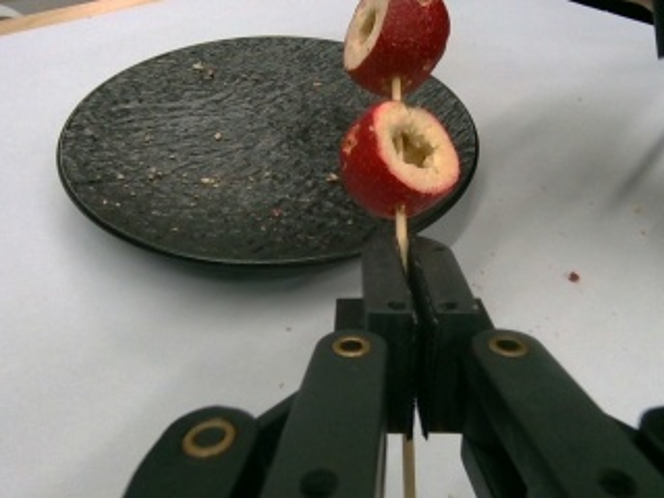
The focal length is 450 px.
Exceeds 4 centimetres in width: the red cored fruit at x=401, y=169? (yes/no) -> No
Hey, which is nearer the camera, the red cored fruit at x=401, y=169 or the black slate plate at x=202, y=140? Reply in plain English. -> That would be the red cored fruit.
